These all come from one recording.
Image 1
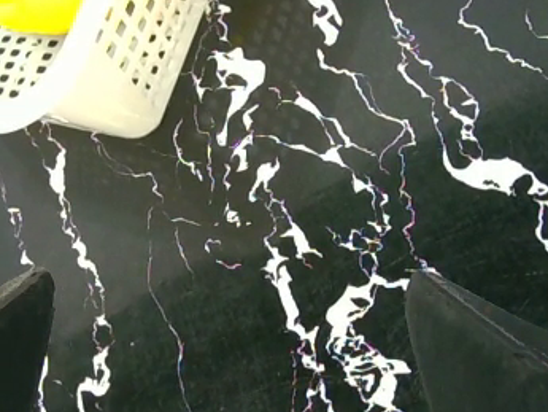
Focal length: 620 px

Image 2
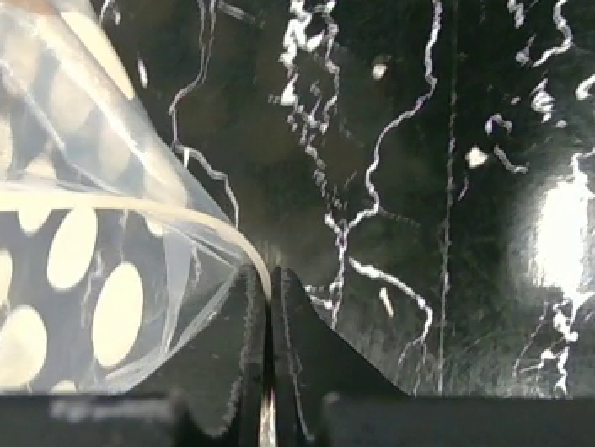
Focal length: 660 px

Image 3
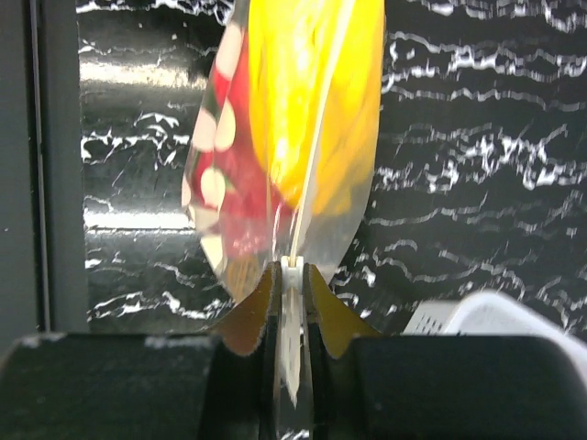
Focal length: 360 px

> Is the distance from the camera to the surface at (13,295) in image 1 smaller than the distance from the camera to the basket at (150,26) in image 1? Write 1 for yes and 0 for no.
1
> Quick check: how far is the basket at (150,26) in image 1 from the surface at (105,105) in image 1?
4.4 cm
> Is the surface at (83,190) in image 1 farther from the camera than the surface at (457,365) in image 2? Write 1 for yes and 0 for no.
1
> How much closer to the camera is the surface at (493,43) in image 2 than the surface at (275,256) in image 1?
5.1 cm
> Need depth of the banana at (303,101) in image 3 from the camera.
16.4 cm
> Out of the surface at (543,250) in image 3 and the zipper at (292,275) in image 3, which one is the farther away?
the surface at (543,250) in image 3
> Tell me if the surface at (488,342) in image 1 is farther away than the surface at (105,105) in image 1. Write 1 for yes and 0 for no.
0
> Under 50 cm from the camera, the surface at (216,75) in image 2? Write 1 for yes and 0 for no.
1
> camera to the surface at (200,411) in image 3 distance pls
3.7 cm
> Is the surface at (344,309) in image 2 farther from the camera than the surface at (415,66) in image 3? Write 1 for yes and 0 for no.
0
